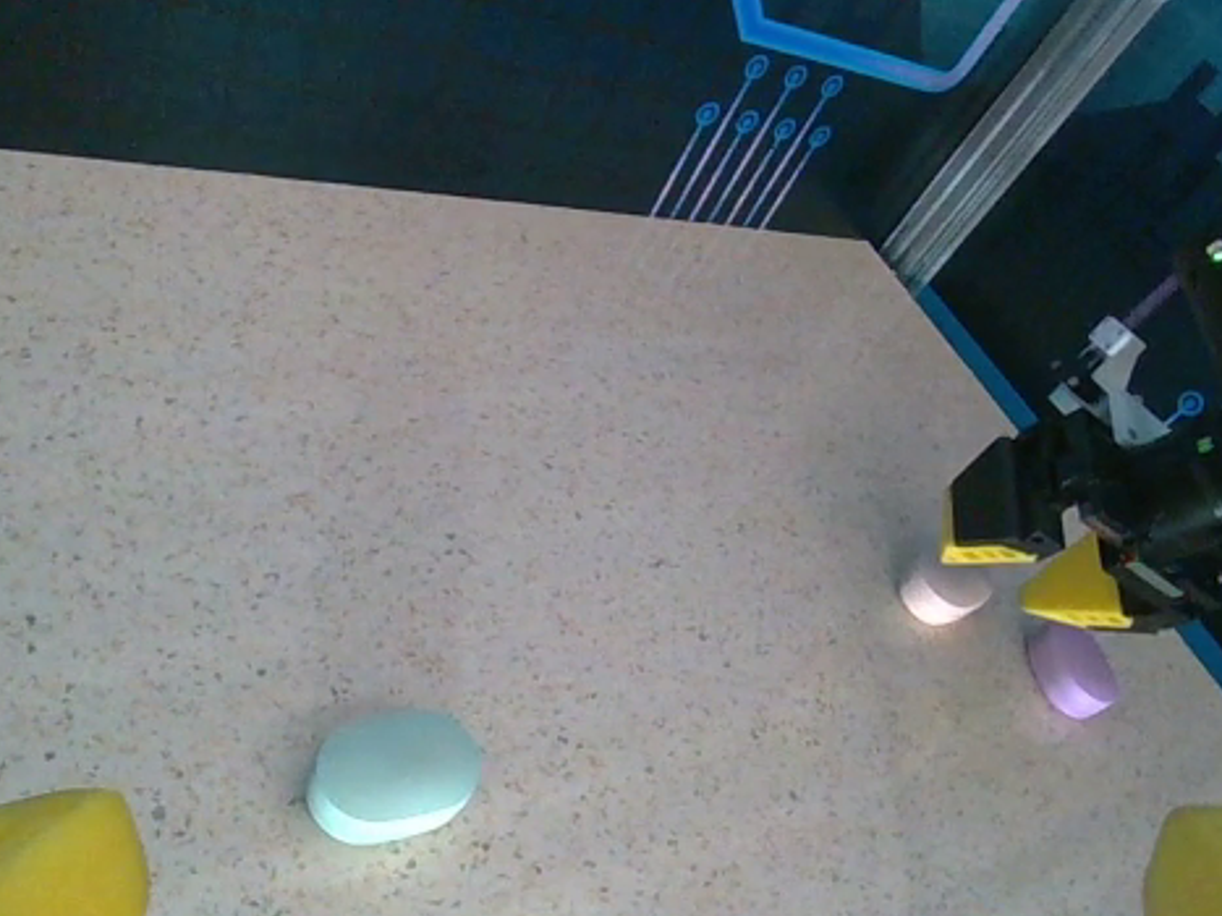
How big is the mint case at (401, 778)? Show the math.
Real size ≈ 5.9 cm
Edges: (310, 778), (480, 778)
Size in the image = 480 − 310 = 170 px
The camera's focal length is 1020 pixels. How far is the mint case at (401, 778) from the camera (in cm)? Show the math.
Distance = focal length × real size ÷ size in the image = 1020 × 5.9 ÷ 170 = 35.4 cm
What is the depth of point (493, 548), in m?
0.469
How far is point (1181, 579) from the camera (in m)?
0.467
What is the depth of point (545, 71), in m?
0.600
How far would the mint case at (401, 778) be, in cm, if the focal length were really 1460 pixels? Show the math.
Distance = focal length × real size ÷ size in the image = 1460 × 5.9 ÷ 170 = 50.7 cm
